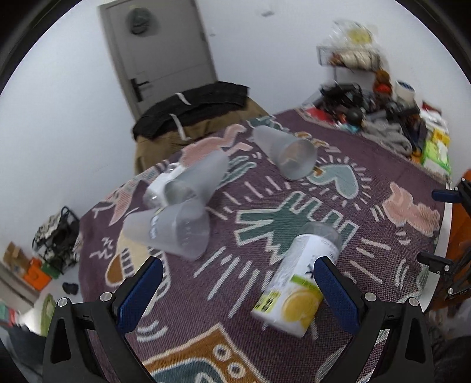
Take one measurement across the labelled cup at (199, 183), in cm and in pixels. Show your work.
Actual span ≈ 7.0 cm
Edge pixels: (189, 167), (210, 198)
Span in the image = √((210 - 189)² + (198 - 167)²) = 37 px
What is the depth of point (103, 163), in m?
1.302
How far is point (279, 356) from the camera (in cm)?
15.0
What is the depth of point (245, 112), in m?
0.639
